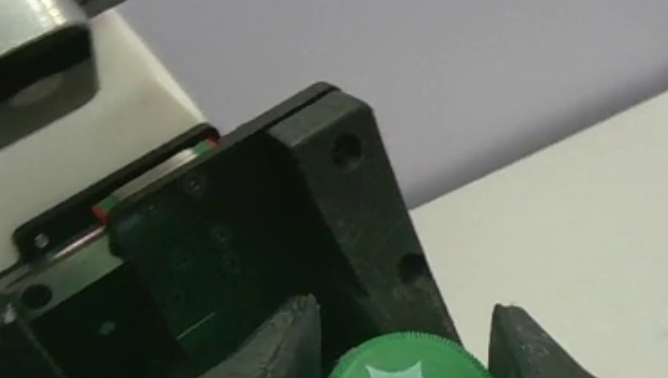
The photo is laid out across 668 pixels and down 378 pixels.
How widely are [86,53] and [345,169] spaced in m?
0.06

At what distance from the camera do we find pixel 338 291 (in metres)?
0.19

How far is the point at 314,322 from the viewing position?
13.5 centimetres

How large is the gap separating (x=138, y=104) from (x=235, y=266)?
0.04 metres

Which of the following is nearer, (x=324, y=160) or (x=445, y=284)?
(x=324, y=160)

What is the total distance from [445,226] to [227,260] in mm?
688

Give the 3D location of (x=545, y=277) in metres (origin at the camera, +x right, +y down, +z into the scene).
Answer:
(0.213, 0.088, 0.771)

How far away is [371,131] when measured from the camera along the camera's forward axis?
177 mm

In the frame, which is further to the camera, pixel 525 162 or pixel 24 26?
pixel 525 162

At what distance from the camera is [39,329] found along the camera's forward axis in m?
0.16

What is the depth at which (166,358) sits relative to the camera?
0.18 meters

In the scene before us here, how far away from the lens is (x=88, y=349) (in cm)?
16.9

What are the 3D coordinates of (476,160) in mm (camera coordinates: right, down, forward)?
(165, -32, 899)

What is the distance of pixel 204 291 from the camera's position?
0.595 ft

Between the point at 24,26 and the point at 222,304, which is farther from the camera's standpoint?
the point at 222,304

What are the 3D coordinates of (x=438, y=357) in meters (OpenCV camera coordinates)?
(0.016, 0.026, 0.121)

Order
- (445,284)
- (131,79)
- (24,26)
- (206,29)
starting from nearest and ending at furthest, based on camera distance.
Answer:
(24,26) < (131,79) < (206,29) < (445,284)

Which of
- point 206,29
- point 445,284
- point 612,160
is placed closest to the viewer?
point 206,29

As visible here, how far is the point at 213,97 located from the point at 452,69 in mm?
248

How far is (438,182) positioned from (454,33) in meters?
0.18

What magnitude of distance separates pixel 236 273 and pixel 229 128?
58.1 centimetres

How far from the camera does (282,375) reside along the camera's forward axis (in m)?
0.11

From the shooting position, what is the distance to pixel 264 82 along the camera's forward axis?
742 mm
